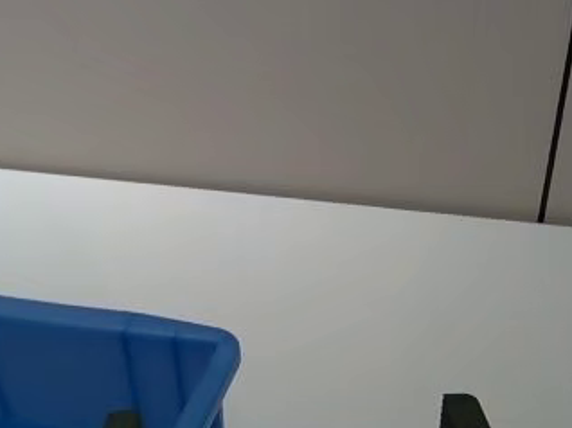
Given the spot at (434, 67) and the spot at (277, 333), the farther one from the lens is the spot at (434, 67).
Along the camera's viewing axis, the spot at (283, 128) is 53.4 centimeters out.
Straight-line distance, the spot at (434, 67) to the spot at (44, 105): 31.0 centimeters.
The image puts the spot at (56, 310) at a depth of 31.2 centimeters.
